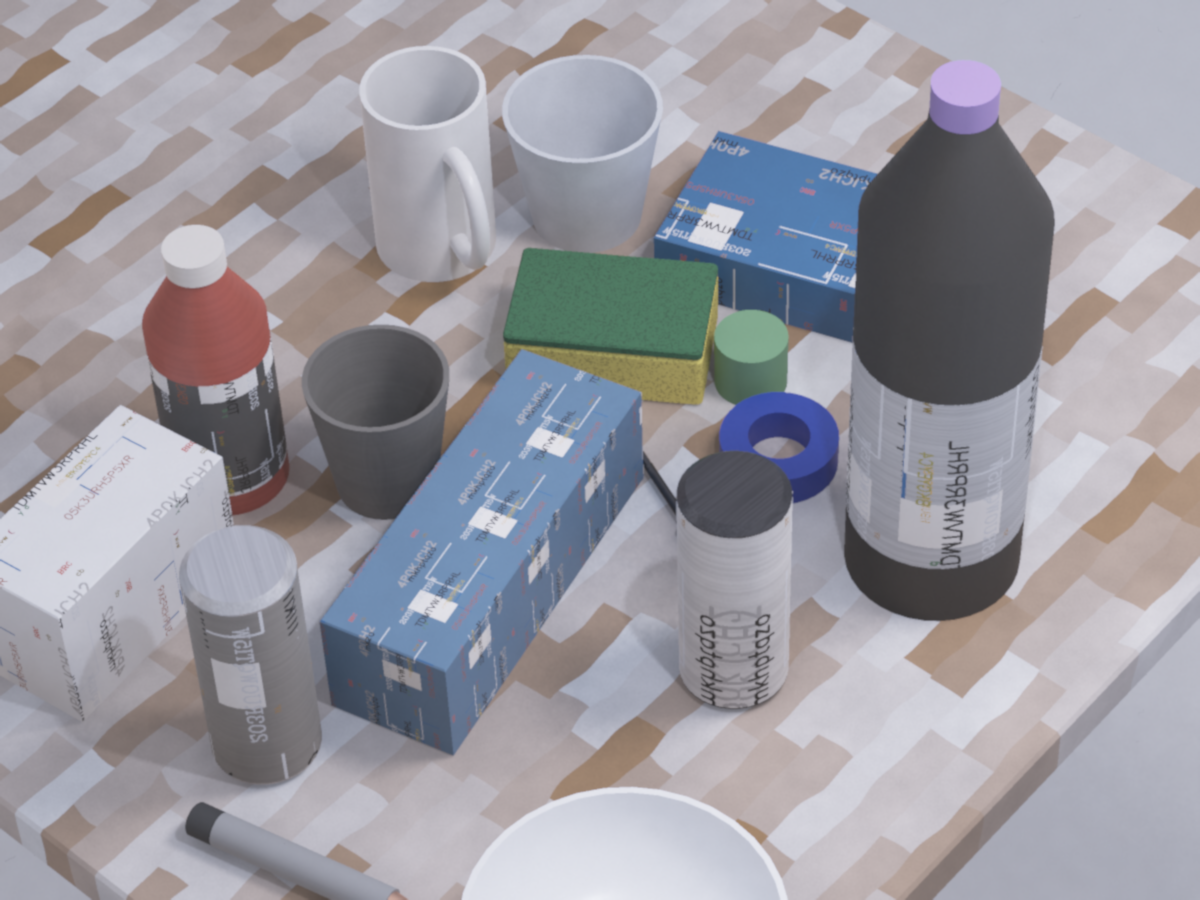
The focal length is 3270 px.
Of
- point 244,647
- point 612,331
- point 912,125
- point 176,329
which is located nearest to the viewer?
point 244,647

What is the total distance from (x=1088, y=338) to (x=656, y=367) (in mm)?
235

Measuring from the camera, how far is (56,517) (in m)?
1.561

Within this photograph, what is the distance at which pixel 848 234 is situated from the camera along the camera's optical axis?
1.736 meters

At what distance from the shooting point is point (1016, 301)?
1.453m

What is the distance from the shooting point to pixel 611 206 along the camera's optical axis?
1757 millimetres

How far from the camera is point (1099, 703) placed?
1.580 m

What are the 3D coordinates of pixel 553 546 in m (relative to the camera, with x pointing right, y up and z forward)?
(-0.023, -0.047, 1.585)

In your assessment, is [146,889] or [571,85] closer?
[146,889]

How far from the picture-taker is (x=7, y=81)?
1.897 metres

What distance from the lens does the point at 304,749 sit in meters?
1.540

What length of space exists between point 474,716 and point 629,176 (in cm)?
33.6

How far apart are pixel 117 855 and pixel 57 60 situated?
0.574 meters

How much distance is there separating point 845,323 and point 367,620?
0.341m

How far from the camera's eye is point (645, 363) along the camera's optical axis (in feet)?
5.539

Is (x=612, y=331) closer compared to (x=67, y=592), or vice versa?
(x=67, y=592)

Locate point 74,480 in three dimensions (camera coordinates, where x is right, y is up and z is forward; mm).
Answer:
(-254, -15, 1577)
